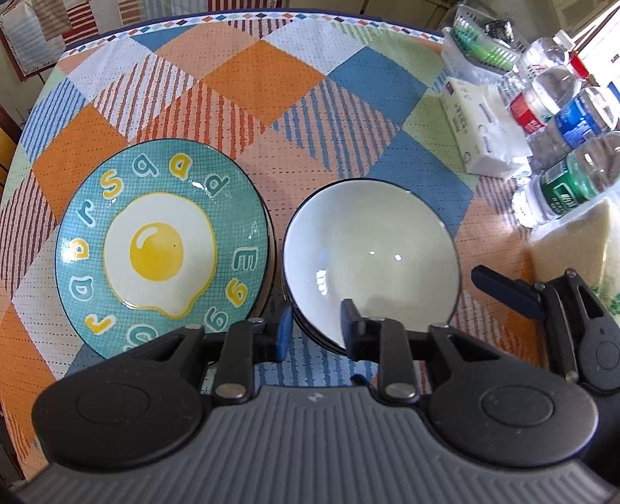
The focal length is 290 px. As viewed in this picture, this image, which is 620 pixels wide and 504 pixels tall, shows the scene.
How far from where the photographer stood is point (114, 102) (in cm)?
28.2

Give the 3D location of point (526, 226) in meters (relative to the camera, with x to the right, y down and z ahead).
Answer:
(0.303, -0.018, 0.330)

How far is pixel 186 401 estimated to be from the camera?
5.2 cm

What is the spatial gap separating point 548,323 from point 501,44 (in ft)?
1.36

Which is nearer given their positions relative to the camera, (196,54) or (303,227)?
(303,227)

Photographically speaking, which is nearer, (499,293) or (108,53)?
(499,293)

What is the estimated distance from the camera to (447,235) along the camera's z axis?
0.583ft

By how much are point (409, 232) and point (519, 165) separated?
269mm

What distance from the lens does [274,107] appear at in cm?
31.5

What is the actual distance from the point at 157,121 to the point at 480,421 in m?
0.37

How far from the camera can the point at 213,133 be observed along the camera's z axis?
0.956ft

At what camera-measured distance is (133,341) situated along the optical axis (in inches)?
7.52

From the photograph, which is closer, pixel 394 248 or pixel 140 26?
pixel 394 248

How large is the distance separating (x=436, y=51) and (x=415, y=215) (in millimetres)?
444

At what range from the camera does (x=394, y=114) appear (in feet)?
1.13

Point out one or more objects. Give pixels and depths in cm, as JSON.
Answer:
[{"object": "plastic basket", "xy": [481, 43], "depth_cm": 30.7}, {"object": "tissue pack", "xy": [481, 128], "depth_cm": 30.0}]

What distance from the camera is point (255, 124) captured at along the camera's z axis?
0.996 feet

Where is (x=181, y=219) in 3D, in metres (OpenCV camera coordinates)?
(-0.116, -0.018, 0.235)
